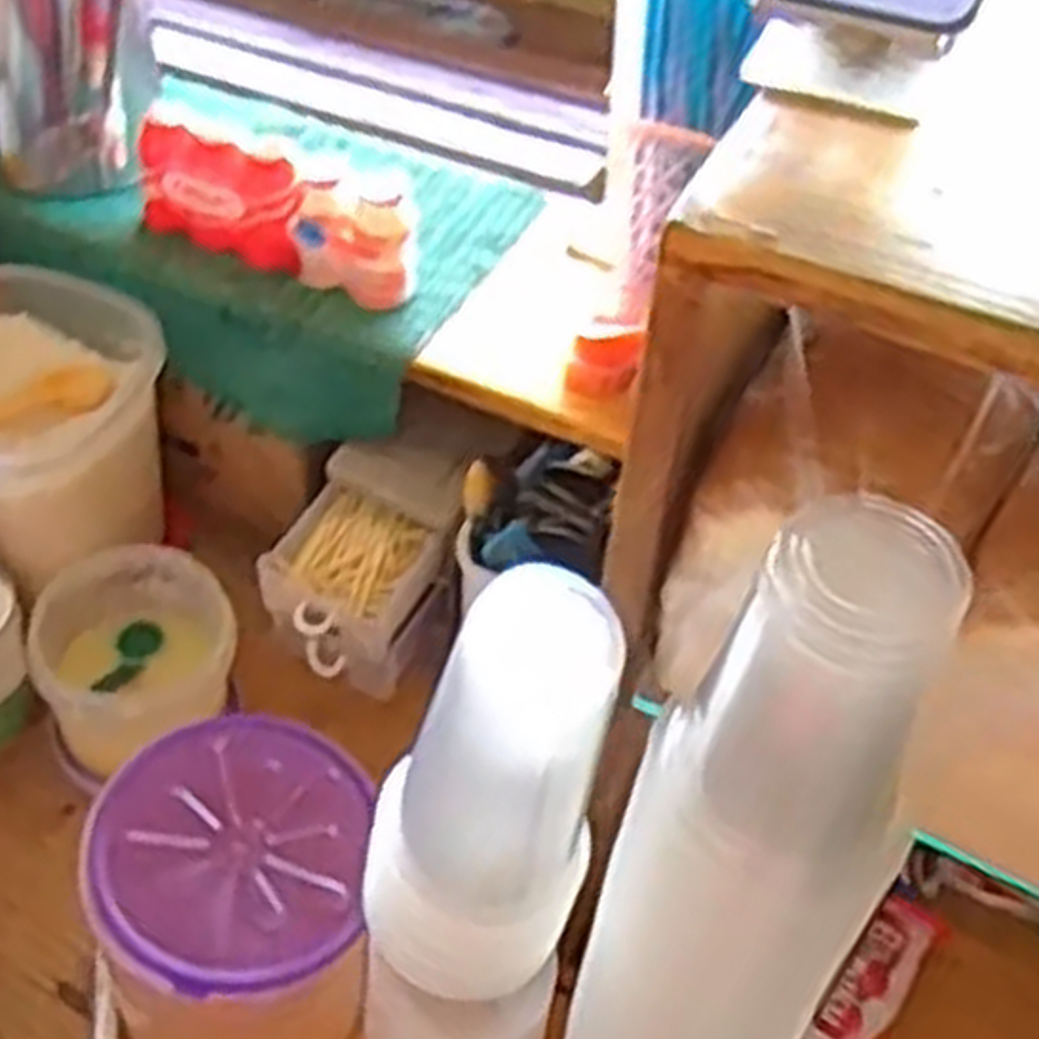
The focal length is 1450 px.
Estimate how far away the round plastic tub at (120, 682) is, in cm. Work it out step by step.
Opposite edges: (41, 701), (224, 590)
Actual size ≈ 13.0 cm
Size in the image = sqrt((224 - 41)^2 + (701 - 590)^2) = 214 px
Depth = focal length * actual size / size in the image = 1450 * 13.0 / 214 = 88.1 cm
